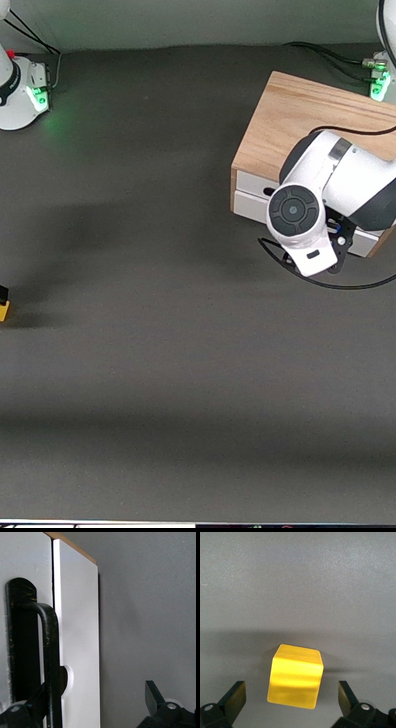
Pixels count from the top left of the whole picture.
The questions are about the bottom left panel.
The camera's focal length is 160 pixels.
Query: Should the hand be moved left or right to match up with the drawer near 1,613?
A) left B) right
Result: A
